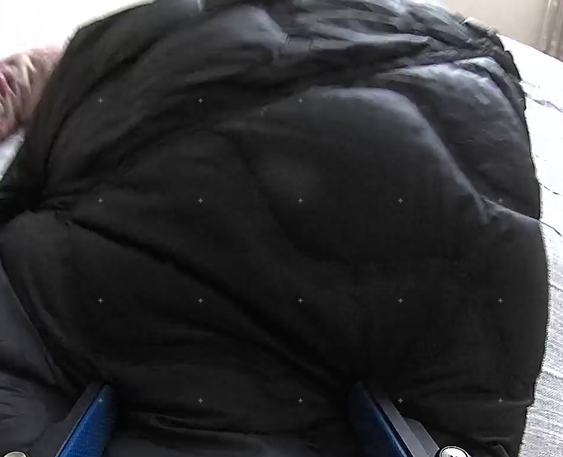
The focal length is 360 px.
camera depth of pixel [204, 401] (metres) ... 0.093
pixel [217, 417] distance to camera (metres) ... 0.092
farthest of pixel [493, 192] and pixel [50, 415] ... pixel [493, 192]
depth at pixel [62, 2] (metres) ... 1.093
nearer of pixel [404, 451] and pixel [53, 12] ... pixel [404, 451]
